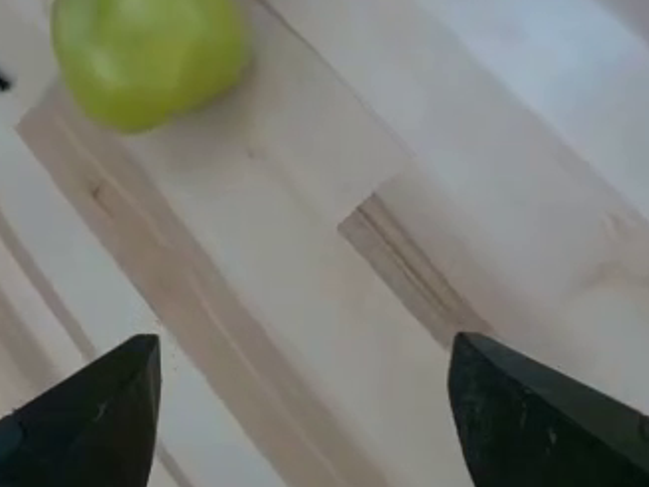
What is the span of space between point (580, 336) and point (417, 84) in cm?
11.7

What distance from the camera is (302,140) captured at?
0.285 m

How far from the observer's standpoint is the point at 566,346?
0.257 meters

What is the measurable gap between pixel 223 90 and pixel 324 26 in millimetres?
55

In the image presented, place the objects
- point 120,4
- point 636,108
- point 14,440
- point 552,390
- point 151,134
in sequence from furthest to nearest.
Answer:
point 151,134 → point 636,108 → point 120,4 → point 552,390 → point 14,440

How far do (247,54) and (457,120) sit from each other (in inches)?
3.54

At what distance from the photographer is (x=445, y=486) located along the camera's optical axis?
266mm

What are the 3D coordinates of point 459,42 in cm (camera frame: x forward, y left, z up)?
(27.0, -5.3, 8.1)

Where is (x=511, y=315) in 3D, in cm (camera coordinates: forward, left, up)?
(26.2, -7.2, -2.8)

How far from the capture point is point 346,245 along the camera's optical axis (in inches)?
10.97

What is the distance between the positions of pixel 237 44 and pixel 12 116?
14.4cm

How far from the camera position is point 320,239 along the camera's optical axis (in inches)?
11.08

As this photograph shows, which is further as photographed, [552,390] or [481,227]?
[481,227]

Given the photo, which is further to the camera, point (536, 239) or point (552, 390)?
point (536, 239)

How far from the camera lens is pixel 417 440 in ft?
0.883

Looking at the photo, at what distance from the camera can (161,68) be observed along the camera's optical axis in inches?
9.31

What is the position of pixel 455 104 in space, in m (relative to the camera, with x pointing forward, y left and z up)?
(0.269, -0.052, 0.056)

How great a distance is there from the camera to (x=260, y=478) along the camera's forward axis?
0.285 metres

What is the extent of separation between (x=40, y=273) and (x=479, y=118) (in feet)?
0.725

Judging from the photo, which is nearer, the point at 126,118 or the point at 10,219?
the point at 126,118

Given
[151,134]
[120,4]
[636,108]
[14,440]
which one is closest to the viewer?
[14,440]

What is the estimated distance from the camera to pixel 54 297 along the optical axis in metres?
0.314

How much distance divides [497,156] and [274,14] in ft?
0.377
